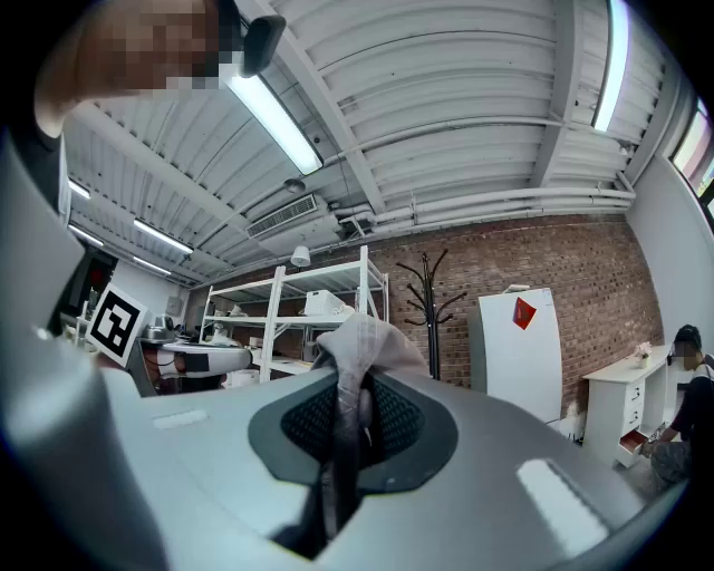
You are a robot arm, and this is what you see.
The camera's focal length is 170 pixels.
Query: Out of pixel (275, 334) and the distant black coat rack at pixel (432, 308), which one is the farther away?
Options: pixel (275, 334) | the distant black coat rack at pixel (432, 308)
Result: pixel (275, 334)
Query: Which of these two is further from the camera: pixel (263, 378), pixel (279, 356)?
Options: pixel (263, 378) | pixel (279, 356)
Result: pixel (279, 356)
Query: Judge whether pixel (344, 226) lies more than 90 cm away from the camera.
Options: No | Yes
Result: Yes
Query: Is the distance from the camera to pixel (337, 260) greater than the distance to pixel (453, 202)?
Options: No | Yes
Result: Yes
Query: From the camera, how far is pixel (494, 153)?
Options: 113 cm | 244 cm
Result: 113 cm
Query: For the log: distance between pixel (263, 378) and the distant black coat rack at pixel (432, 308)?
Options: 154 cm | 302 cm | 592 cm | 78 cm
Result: 154 cm
